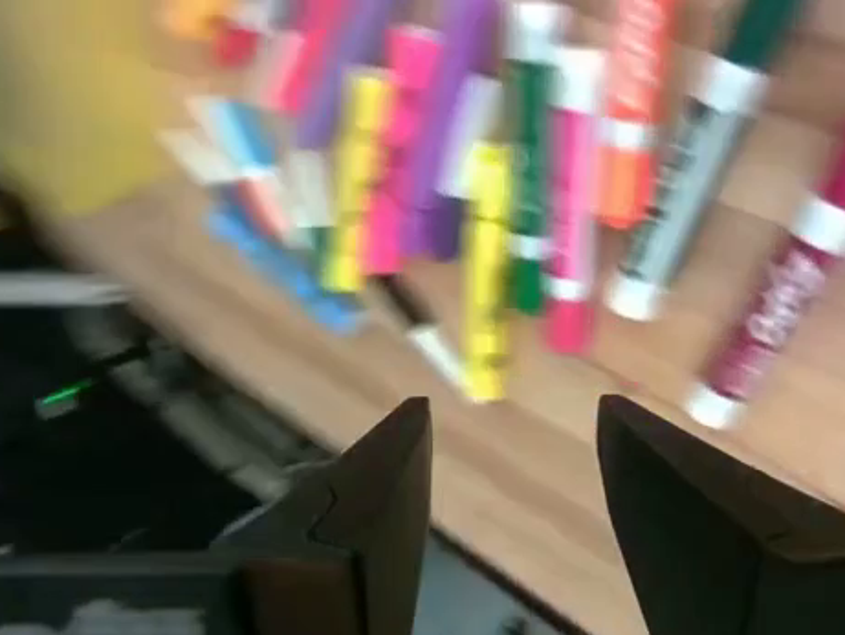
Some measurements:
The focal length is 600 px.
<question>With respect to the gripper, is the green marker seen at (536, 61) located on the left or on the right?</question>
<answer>Right.</answer>
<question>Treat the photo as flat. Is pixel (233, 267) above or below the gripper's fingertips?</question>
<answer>Above.</answer>
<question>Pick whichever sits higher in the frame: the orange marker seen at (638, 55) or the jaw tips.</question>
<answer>The orange marker seen at (638, 55).</answer>
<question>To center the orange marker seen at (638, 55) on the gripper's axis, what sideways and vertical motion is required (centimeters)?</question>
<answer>Right by 4.2 centimeters; up by 7.0 centimeters.</answer>
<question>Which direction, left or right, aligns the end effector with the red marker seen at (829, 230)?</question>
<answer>Right.</answer>
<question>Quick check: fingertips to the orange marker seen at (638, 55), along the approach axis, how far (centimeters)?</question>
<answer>10.8 centimeters.</answer>
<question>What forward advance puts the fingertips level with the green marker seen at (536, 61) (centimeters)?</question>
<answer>12.7 centimeters.</answer>
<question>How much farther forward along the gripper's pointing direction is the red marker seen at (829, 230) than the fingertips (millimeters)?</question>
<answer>77 millimeters.</answer>
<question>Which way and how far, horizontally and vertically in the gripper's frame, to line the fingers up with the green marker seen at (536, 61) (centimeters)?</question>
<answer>Right by 1.2 centimeters; up by 6.9 centimeters.</answer>
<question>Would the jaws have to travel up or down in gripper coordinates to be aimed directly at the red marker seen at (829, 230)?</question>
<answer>Up.</answer>
